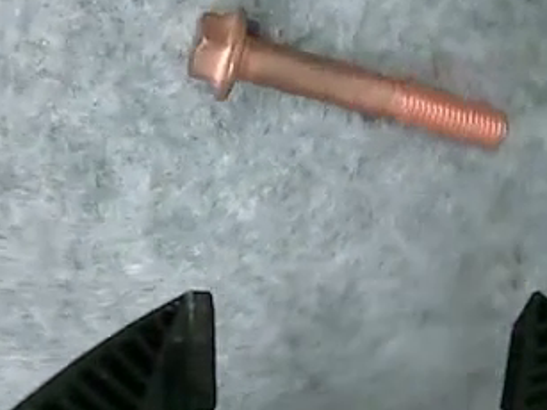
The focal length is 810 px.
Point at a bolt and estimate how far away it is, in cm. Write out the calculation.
Position in the image: (348, 88)
Opposite edges: (192, 48), (489, 103)
Span in pixels = √((489 - 192)² + (103 - 48)²) = 302 px
True span ≈ 6.9 cm
Distance from the camera = focal length × true span / span in pixels = 810 × 6.9 / 302 = 18.5 cm
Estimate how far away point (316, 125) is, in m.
0.191
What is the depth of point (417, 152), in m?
0.195
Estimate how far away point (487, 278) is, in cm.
20.9
